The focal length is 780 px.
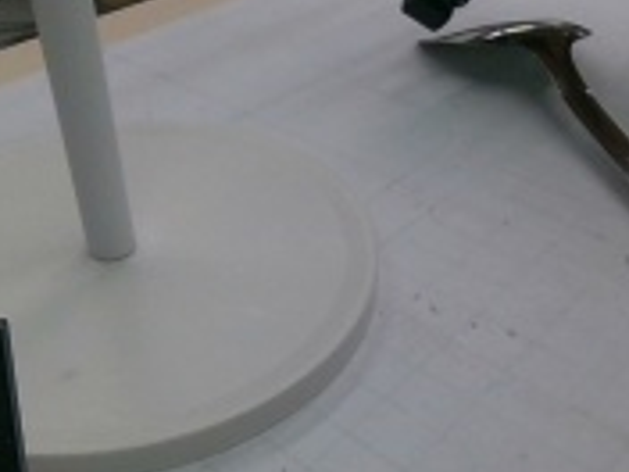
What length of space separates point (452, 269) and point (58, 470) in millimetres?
172

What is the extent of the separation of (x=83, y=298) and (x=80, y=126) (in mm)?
62

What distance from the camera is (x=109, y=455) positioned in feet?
0.753

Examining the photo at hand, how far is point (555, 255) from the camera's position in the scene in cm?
32.9

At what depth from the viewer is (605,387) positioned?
26.7 centimetres

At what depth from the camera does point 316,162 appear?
1.202ft

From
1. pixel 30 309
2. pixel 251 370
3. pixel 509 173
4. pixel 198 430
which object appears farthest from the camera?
pixel 509 173

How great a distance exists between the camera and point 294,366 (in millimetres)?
258

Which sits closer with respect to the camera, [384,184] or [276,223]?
[276,223]

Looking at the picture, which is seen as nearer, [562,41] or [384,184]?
[384,184]

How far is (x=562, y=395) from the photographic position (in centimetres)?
26.4

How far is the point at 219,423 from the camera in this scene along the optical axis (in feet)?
0.784

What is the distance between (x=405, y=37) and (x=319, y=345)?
307mm

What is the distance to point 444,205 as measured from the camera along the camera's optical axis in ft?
1.177

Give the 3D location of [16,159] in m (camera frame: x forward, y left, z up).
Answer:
(0.368, 0.140, 0.035)

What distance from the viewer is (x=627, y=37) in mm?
526

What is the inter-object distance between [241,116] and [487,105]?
13.7 cm

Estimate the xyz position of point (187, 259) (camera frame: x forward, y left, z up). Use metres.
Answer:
(0.307, 0.050, -0.010)

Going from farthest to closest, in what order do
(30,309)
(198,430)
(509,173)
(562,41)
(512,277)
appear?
(562,41), (509,173), (512,277), (30,309), (198,430)

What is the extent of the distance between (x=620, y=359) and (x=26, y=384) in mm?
208

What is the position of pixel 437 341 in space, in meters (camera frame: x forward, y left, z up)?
(0.285, -0.046, -0.039)

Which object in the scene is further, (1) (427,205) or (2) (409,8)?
(2) (409,8)

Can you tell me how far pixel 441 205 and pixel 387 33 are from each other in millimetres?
205
